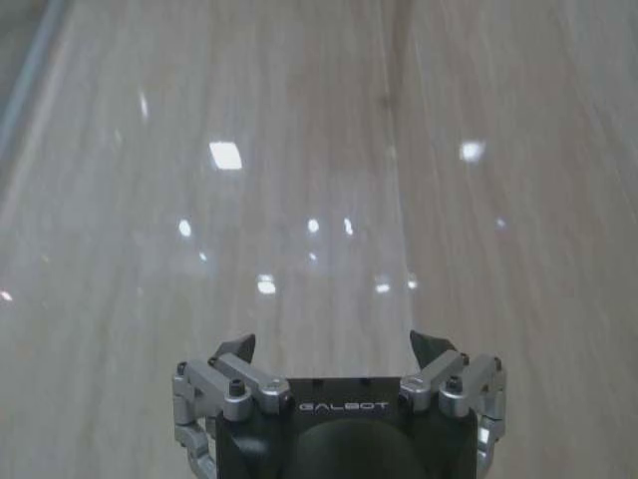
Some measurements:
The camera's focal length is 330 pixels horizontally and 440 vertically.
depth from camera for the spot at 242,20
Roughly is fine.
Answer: It's roughly 1030 mm from the lens.
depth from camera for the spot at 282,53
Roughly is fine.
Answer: It's roughly 974 mm from the lens.
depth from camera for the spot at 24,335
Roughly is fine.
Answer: It's roughly 700 mm from the lens.
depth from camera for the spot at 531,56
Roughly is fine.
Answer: It's roughly 296 mm from the lens.
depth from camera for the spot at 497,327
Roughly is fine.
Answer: It's roughly 349 mm from the lens.
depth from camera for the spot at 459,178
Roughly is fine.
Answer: It's roughly 458 mm from the lens.
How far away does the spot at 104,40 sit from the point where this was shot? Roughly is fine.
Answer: 1009 mm or so.
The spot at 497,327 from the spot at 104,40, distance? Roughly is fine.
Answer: approx 1227 mm
